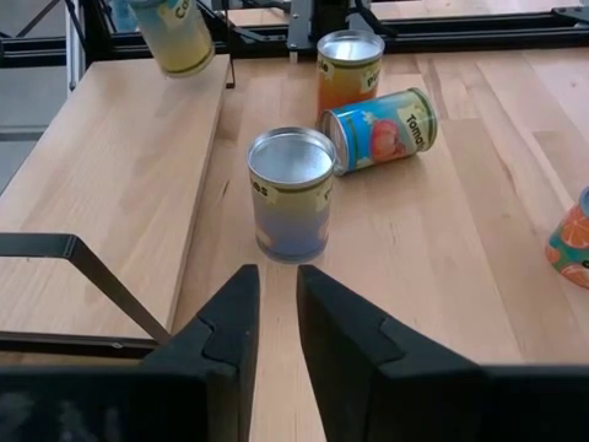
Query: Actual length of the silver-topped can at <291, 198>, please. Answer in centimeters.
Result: ~11.5 centimeters.
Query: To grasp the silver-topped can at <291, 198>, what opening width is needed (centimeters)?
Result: ~5.9 centimeters.
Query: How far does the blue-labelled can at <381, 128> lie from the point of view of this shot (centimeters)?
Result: ~38.0 centimeters.
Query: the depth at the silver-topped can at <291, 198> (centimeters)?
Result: ~29.4 centimeters.
